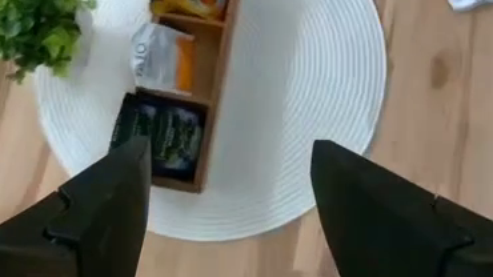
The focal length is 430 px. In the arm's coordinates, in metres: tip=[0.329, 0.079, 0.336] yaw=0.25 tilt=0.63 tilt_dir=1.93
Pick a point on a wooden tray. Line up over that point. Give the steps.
Wooden tray: at (211, 31)
Where the gripper would land: (240, 198)
Error right in the picture ≈ -0.025 m
Error up in the picture ≈ 0.164 m
Picture right, in the arm's axes = (cos(yaw), sin(yaw)) = (cos(0.25), sin(0.25)) = (0.969, 0.247)
Picture up, in the arm's axes = (-sin(yaw), cos(yaw)) = (-0.247, 0.969)
Move = error right * picture right + error up * picture up = -0.025 * (0.969, 0.247) + 0.164 * (-0.247, 0.969) = (-0.065, 0.153) m
New position = tip + move = (0.329, 0.079) + (-0.065, 0.153) = (0.264, 0.232) m
Distance to move = sqrt((-0.065)^2 + 0.153^2) = 0.166 m
Lined up already (within 0.02 m)? 0.166 >= 0.02, so no
